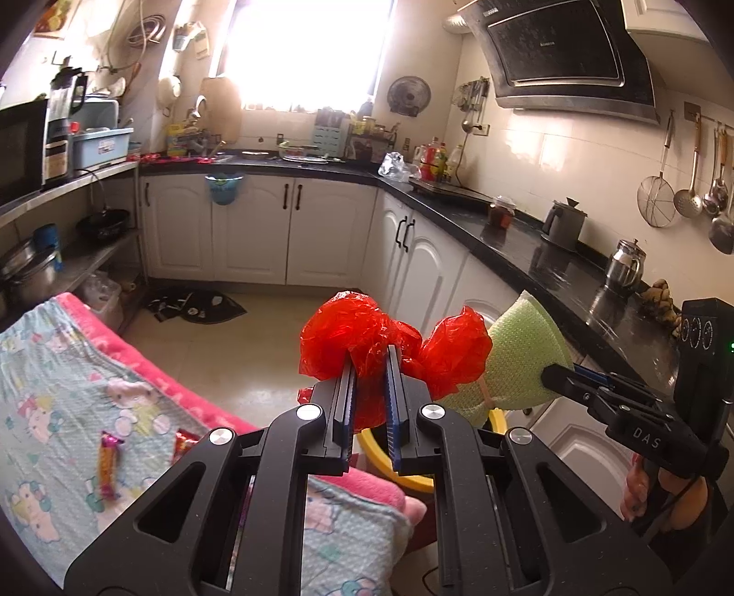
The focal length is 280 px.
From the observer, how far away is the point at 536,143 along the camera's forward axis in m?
0.992

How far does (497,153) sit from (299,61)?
139.7 centimetres

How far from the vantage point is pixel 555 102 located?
752 mm

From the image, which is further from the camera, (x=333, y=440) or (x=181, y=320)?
(x=181, y=320)

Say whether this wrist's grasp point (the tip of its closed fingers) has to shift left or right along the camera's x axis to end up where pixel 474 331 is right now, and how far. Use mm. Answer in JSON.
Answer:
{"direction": "right", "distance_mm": 60}

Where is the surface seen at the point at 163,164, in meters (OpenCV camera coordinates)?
(-0.986, -0.619, 1.009)

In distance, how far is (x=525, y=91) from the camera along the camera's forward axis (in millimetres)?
884

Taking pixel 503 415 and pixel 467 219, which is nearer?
pixel 503 415

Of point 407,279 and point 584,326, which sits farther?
point 407,279

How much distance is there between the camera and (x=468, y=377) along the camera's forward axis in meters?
0.146

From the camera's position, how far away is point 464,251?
67.9cm

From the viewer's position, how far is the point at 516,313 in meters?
0.194

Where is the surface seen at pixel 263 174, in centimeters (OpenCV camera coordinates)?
(-48.4, -55.3, 118.8)

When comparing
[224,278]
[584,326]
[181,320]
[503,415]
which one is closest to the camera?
[584,326]

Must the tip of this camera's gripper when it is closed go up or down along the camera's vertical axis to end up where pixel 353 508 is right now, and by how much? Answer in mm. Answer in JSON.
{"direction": "down", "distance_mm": 195}

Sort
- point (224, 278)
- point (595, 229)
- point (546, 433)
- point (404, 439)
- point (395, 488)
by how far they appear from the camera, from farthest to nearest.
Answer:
point (224, 278) → point (595, 229) → point (546, 433) → point (395, 488) → point (404, 439)

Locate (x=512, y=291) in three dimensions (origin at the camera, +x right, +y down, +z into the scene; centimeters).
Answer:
(28.7, -0.2, 50.5)

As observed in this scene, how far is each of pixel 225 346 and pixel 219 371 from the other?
6.20 inches

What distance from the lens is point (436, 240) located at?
32.20 inches

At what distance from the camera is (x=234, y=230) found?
129.1 centimetres

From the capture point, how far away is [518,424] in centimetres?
44.5

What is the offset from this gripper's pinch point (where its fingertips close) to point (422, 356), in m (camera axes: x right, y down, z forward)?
(0.028, -0.002, 0.008)

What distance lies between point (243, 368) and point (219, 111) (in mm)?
1536

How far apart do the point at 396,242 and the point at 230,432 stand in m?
1.109

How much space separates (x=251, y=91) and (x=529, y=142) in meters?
1.677

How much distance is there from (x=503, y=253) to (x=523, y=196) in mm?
846

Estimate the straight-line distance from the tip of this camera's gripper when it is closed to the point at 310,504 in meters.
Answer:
0.222
